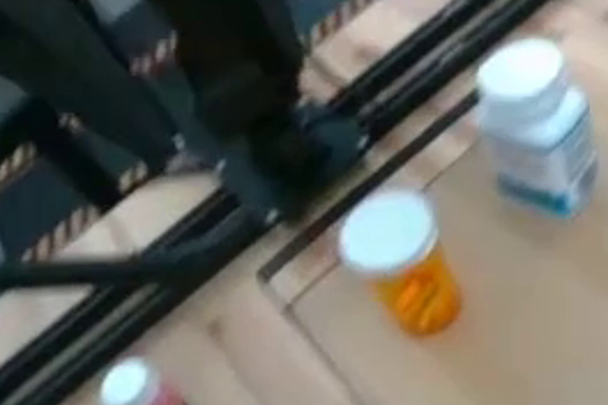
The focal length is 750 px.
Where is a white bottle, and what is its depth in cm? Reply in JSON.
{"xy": [533, 102], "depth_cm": 33.9}
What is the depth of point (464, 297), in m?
0.39
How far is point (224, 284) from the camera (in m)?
0.68
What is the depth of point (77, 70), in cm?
15.8
